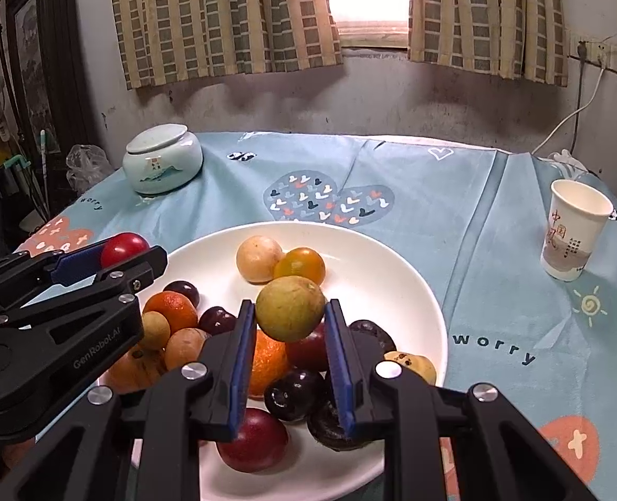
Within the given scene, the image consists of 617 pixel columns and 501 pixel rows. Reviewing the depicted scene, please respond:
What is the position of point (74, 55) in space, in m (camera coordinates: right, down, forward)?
(-1.096, -0.901, 1.009)

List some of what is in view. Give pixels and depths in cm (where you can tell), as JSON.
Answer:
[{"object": "paper cup", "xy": [574, 228]}, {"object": "yellow-green round fruit", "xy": [290, 308], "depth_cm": 11.1}, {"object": "pale green lidded jar", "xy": [163, 162], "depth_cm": 43.6}, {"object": "white plate", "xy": [402, 284], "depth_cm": 25.1}]

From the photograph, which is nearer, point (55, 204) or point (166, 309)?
point (166, 309)

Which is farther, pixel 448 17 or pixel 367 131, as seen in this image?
pixel 367 131

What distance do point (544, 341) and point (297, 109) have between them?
1.002 m

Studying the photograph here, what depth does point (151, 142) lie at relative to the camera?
0.434m

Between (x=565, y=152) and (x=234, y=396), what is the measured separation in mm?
632

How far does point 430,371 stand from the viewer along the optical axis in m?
0.161

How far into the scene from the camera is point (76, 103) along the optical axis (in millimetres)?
1123

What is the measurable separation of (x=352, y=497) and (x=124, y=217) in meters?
0.441

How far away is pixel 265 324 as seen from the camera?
11.3 cm

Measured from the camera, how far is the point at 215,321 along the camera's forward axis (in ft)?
0.754

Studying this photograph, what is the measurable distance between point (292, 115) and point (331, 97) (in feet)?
0.513

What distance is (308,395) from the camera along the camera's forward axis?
0.525 ft

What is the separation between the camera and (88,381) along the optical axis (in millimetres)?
87

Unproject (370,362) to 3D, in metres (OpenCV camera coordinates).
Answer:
(0.018, 0.031, 0.085)

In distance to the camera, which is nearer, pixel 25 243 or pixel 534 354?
pixel 534 354

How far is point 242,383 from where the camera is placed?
8.2 centimetres
